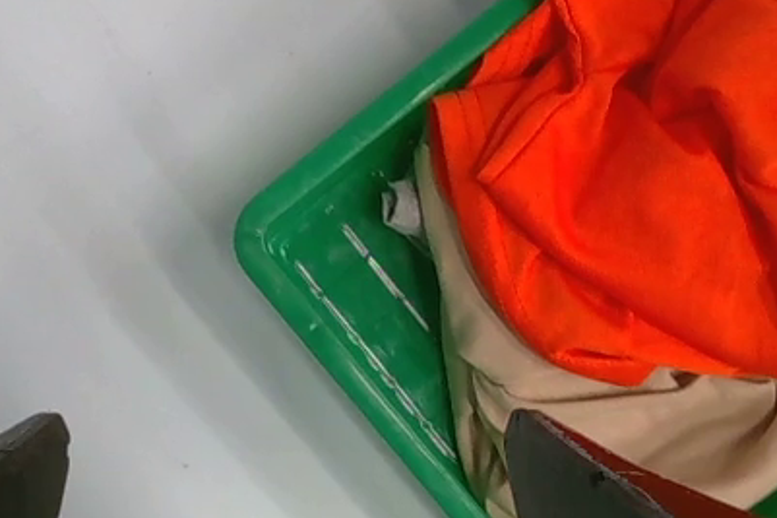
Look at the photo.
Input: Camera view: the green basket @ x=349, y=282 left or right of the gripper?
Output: right
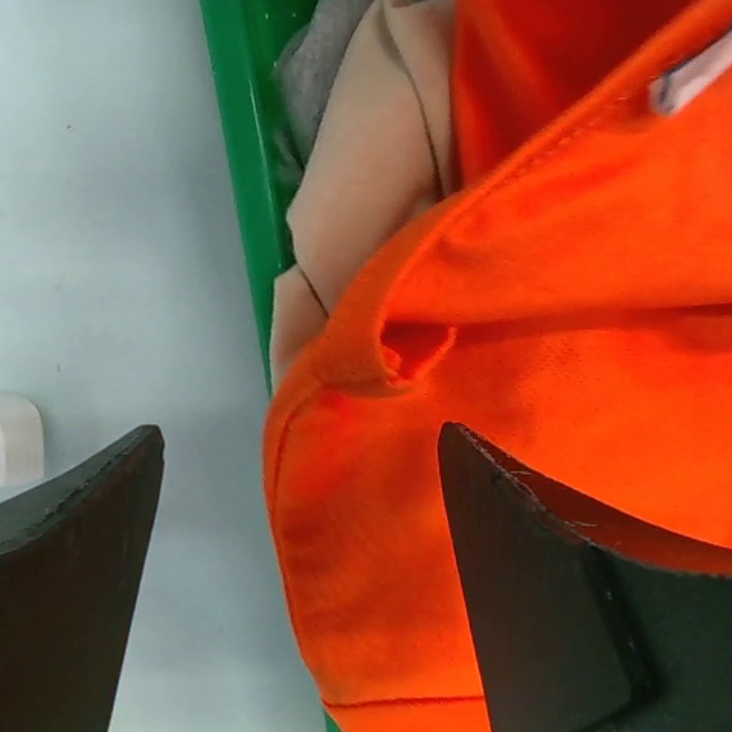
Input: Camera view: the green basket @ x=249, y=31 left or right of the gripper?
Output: left
